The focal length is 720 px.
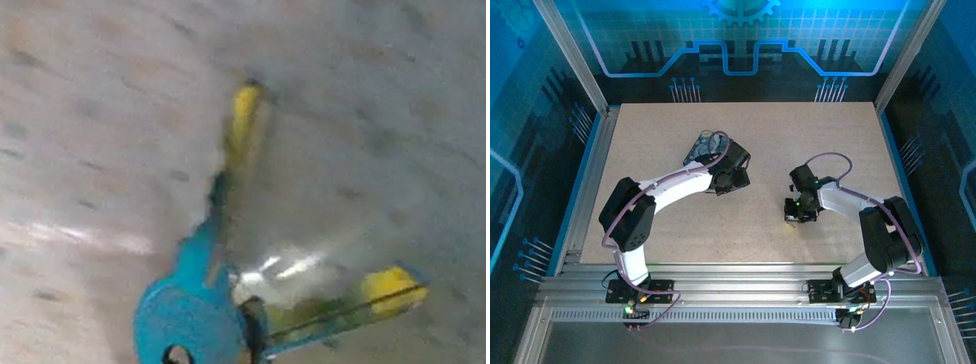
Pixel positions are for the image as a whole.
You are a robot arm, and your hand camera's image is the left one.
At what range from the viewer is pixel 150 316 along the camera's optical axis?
0.090 metres

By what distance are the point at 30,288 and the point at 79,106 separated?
0.094 ft

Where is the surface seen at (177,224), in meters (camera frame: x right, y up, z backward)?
(-0.008, -0.005, -0.089)

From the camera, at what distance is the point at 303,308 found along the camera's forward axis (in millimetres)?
90

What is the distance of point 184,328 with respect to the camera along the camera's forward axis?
0.290 ft

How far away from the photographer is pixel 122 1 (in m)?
0.079

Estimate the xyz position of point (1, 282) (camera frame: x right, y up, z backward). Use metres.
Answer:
(-0.034, -0.014, -0.099)

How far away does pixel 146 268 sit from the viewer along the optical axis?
0.304 ft

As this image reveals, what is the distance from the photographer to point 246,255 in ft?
0.292

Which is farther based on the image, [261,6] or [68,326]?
[68,326]

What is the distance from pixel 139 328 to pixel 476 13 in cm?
5.4

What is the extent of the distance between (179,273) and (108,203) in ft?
0.042

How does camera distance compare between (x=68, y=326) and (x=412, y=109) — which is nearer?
(x=412, y=109)

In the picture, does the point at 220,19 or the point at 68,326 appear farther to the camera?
the point at 68,326

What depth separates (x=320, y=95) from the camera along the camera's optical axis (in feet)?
0.260

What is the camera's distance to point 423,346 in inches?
3.51

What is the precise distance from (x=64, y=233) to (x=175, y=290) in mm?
17
